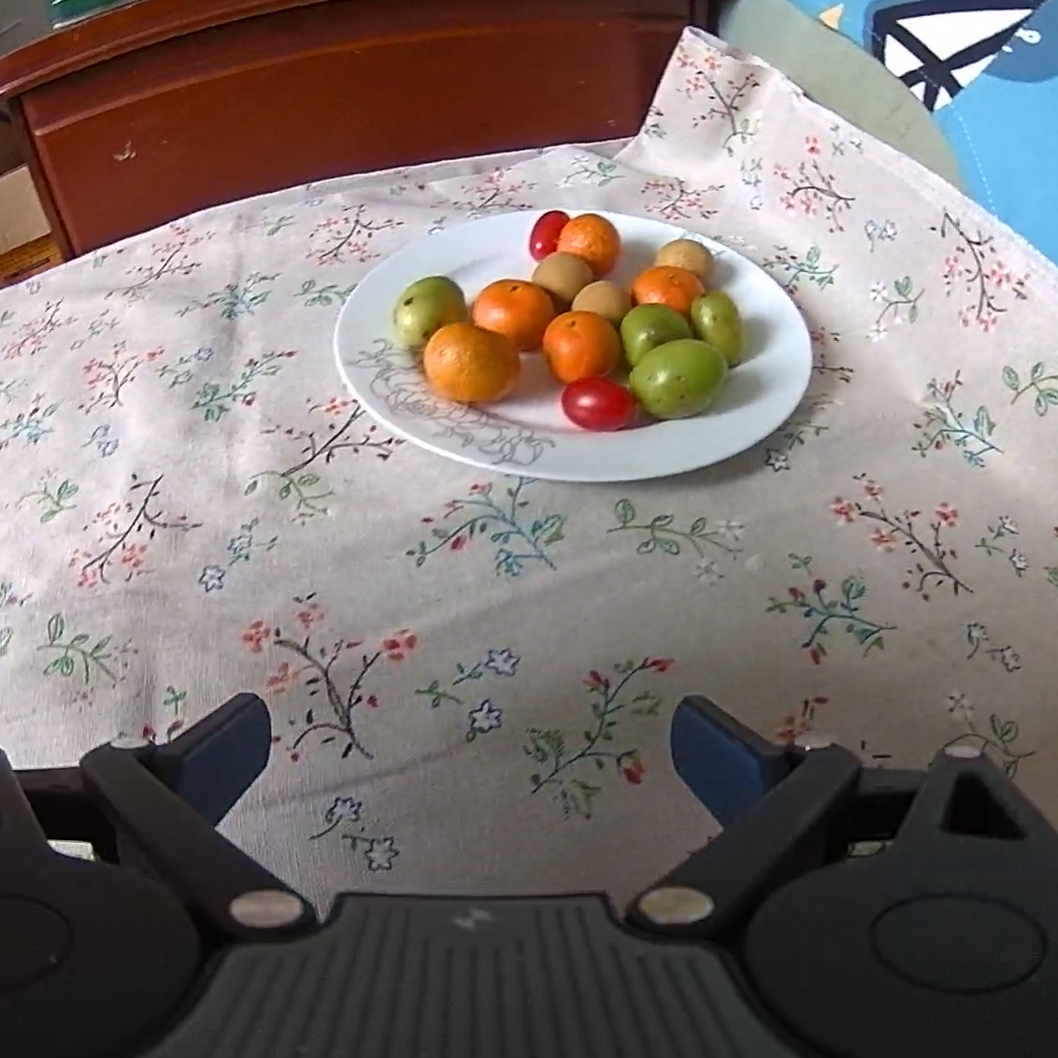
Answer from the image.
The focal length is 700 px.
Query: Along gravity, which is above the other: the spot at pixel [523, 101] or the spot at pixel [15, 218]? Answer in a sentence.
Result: The one that's higher is the spot at pixel [523, 101].
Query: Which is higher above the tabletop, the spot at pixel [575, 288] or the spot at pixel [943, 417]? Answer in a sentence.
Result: The one that's higher is the spot at pixel [575, 288].
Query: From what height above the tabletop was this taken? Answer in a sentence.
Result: The lens's height over the tabletop is 18cm.
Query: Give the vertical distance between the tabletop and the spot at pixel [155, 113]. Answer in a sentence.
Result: The spot at pixel [155, 113] is 9cm above the tabletop.
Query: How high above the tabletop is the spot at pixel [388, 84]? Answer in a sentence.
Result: Measured up from the tabletop, the spot at pixel [388, 84] is at 8cm.
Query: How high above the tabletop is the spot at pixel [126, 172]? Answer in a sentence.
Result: Relative to the tabletop, the height of the spot at pixel [126, 172] is 6cm.
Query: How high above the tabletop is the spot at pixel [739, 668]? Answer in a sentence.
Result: Measured up from the tabletop, the spot at pixel [739, 668] is at 0cm.
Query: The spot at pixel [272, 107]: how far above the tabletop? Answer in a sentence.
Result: The spot at pixel [272, 107] is 8cm above the tabletop.
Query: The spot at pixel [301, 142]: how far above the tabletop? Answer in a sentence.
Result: The spot at pixel [301, 142] is 5cm above the tabletop.
